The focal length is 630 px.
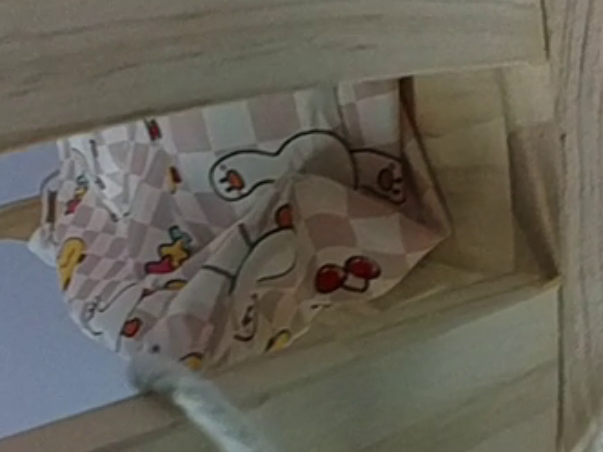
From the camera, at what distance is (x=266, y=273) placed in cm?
21.1

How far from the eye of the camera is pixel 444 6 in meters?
0.10

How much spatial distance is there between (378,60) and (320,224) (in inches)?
4.20

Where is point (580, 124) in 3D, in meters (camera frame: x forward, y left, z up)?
(0.124, -0.059, 0.023)

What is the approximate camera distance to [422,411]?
0.12 m

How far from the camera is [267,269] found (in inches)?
8.31

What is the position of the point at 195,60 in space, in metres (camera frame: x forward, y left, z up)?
(0.088, 0.016, 0.024)

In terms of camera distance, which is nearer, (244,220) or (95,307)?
(244,220)

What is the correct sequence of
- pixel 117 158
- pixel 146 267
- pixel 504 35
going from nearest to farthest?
pixel 504 35 < pixel 146 267 < pixel 117 158

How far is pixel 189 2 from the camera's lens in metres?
0.09

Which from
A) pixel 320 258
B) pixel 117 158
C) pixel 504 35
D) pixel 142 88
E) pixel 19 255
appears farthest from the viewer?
pixel 19 255

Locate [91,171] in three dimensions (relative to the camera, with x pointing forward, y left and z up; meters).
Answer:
(0.363, 0.126, 0.034)

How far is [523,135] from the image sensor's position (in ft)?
0.43

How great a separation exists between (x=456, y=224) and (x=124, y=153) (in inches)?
7.38

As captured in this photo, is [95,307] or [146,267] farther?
[95,307]

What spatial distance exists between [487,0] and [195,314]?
0.490ft

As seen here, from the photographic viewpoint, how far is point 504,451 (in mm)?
129

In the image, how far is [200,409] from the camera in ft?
0.32

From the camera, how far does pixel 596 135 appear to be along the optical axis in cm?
12.7

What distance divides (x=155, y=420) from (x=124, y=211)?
23.2cm

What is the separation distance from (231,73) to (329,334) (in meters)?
0.05

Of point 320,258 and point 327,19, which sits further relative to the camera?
point 320,258

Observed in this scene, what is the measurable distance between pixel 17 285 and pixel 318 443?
73.6cm
